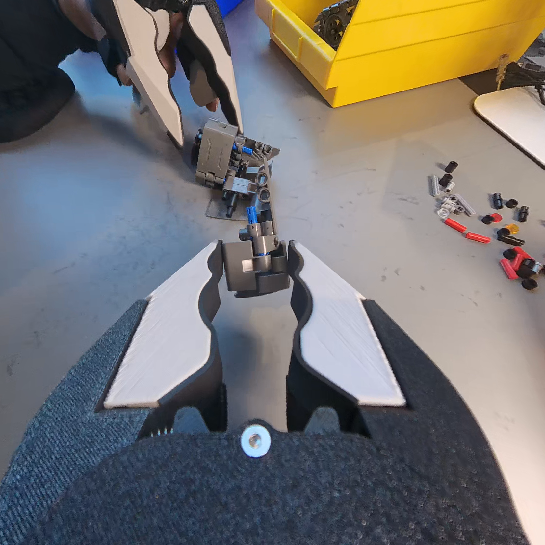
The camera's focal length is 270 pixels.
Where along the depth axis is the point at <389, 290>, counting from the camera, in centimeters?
19.6 centimeters

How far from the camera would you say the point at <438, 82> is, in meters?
0.329 meters

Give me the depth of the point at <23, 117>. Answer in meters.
0.250 meters

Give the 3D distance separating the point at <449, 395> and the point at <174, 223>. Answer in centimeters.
20.7 centimeters

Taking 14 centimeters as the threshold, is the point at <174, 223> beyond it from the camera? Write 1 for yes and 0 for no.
1

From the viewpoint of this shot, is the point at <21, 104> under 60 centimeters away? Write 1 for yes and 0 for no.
1

